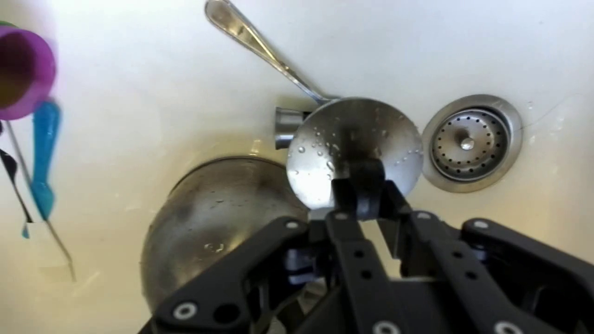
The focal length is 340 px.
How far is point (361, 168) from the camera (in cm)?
16.4
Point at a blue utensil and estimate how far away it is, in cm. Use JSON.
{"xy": [44, 153], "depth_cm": 35.5}
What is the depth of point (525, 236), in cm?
11.5
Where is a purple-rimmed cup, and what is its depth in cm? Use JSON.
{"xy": [46, 69], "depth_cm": 31.8}
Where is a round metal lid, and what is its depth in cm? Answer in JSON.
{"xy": [324, 143], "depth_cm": 17.9}
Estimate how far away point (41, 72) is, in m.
0.319
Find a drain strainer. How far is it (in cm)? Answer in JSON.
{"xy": [470, 143], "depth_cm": 36.6}
